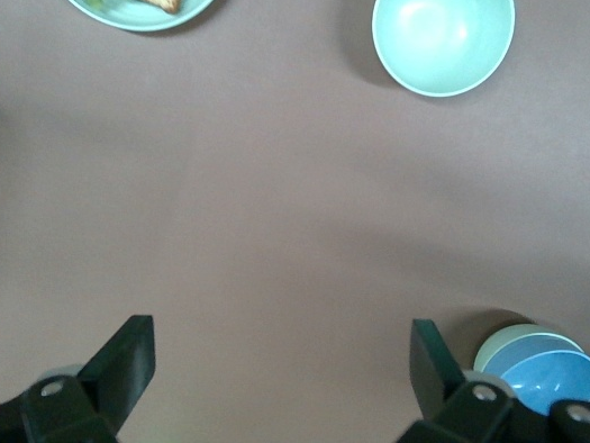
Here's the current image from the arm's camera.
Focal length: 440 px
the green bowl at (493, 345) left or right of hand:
right
